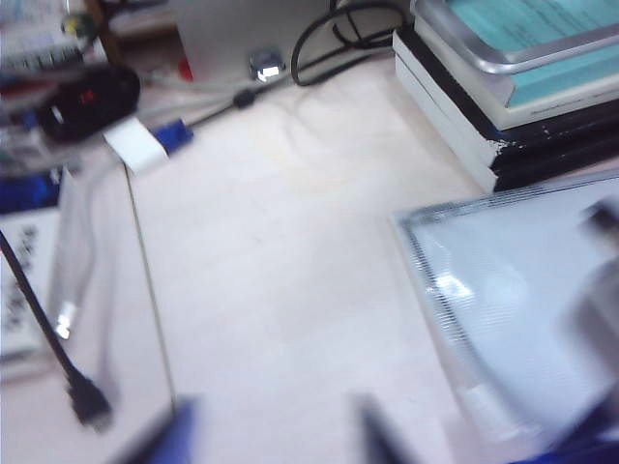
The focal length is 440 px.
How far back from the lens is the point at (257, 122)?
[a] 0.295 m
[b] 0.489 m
[b]
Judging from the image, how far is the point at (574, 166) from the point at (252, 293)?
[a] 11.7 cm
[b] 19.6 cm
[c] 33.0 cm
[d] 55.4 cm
[c]
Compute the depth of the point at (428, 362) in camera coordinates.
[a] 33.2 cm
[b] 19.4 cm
[a]
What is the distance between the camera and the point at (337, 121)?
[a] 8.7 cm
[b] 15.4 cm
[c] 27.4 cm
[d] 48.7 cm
[d]
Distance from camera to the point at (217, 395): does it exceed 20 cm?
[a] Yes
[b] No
[a]
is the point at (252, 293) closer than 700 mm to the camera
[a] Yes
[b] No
[a]
